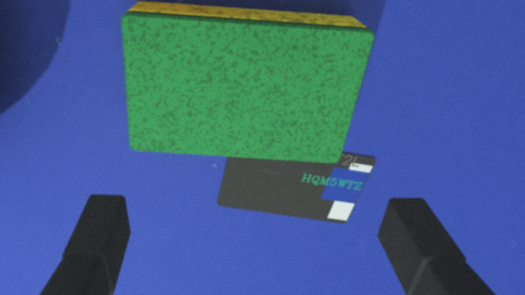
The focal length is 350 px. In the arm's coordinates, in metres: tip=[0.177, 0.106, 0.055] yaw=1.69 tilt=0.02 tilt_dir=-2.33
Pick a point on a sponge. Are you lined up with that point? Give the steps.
Sponge: at (241, 81)
Going straight down, the gripper lands at: (243, 90)
Offset right in the picture ~ 0.000 m
Offset up in the picture ~ 0.005 m
Picture right, in the arm's axes = (cos(yaw), sin(yaw)) = (cos(1.69), sin(1.69)) = (-0.119, 0.993)
Picture up, in the arm's axes = (-sin(yaw), cos(yaw)) = (-0.993, -0.119)
Move = offset right * picture right + offset up * picture up = 0.000 * (-0.119, 0.993) + 0.005 * (-0.993, -0.119) = (-0.005, -0.001) m
Target = tip + move = (0.177, 0.106) + (-0.005, -0.001) = (0.172, 0.105) m
Length of the move = sqrt((-0.005)**2 + (-0.001)**2) = 0.005 m
Lined up (within 0.02 m)? 0.005 < 0.02, so yes
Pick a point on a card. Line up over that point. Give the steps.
Card: at (296, 186)
Going straight down, the gripper lands at: (243, 90)
Offset right in the picture ~ 0.037 m
Offset up in the picture ~ -0.076 m
Picture right, in the arm's axes = (cos(yaw), sin(yaw)) = (cos(1.69), sin(1.69)) = (-0.119, 0.993)
Picture up, in the arm's axes = (-sin(yaw), cos(yaw)) = (-0.993, -0.119)
Move = offset right * picture right + offset up * picture up = 0.037 * (-0.119, 0.993) + (-0.076) * (-0.993, -0.119) = (0.071, 0.046) m
Target = tip + move = (0.177, 0.106) + (0.071, 0.046) = (0.248, 0.152) m
Length of the move = sqrt(0.071**2 + 0.046**2) = 0.085 m
Lined up before the move (within 0.02 m)? 0.085 >= 0.02, so no
